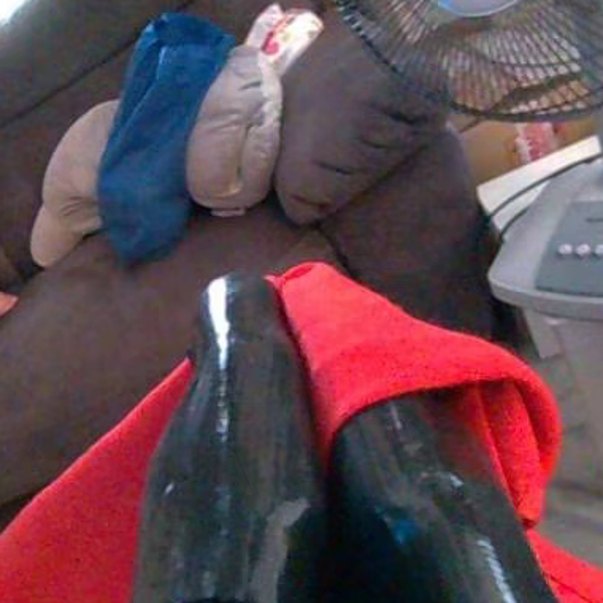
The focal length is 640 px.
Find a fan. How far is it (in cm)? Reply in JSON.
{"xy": [508, 27], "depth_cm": 52.1}
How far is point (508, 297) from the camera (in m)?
0.73
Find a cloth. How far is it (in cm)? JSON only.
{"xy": [180, 54], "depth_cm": 97.8}
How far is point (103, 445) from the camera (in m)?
0.10
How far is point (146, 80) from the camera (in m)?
1.02
